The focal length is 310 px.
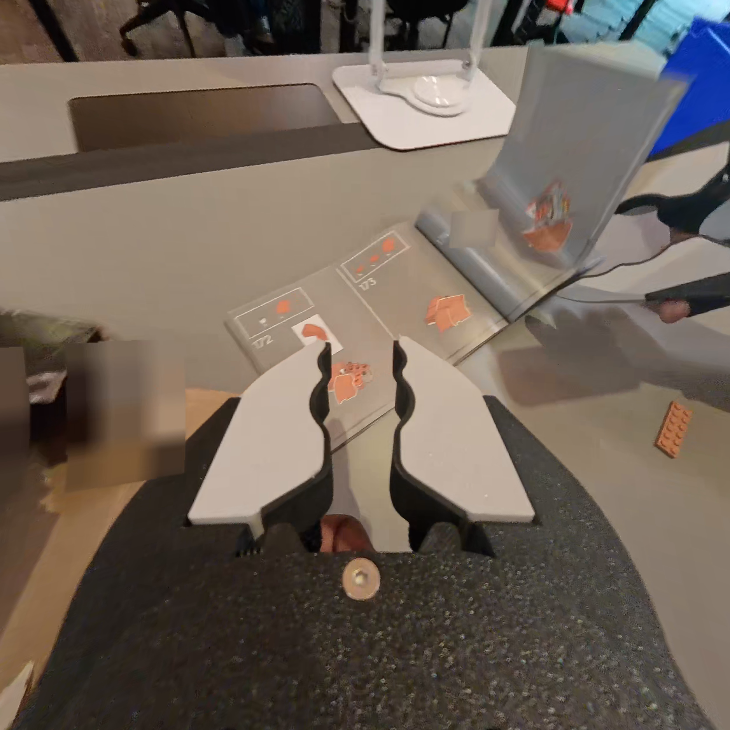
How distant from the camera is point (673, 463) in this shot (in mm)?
238

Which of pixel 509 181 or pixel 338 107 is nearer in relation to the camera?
pixel 509 181

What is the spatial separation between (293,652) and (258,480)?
0.033 meters

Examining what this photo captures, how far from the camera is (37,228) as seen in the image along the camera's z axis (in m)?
0.240

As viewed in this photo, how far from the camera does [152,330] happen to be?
221 millimetres

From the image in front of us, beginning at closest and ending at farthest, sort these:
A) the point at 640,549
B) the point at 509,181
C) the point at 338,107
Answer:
the point at 640,549 < the point at 509,181 < the point at 338,107

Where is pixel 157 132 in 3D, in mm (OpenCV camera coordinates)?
(-200, -226, 303)

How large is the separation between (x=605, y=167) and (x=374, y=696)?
28.0 centimetres

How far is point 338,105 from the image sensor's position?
1.203 ft

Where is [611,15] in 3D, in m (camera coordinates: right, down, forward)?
(2.211, -3.140, 2.810)

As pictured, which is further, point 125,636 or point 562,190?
point 562,190

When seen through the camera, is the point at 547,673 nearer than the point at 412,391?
Yes

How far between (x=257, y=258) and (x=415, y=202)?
170 mm

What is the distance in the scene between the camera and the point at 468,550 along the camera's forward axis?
0.066 m

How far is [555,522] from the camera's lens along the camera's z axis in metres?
0.062

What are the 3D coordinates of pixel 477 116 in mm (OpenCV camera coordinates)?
(143, -313, 395)

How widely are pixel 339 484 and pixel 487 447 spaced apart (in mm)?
140

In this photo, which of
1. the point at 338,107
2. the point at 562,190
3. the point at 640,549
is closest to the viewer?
the point at 640,549

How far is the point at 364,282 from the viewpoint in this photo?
25.6 centimetres

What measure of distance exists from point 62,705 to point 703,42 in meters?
0.677

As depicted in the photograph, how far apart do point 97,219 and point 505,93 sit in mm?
525

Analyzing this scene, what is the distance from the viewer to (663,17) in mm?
3092

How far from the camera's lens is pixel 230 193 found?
0.285m
